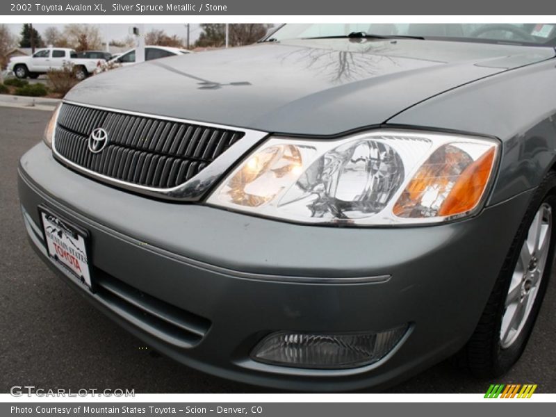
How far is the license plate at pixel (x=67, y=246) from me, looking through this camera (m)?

Roughly 1.69 m.

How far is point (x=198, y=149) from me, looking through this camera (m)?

Roughly 1.52 m.

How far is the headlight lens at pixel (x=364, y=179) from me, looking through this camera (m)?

Roughly 1.40 m.

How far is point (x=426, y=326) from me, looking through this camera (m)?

Roughly 1.40 m.

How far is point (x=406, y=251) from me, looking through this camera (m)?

Roughly 1.33 m.

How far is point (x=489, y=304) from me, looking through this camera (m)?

Roughly 1.54 m.

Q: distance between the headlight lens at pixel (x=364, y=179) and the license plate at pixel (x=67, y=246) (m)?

Approximately 0.76 m.

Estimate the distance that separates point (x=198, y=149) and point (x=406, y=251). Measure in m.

Estimated: 0.50 m.

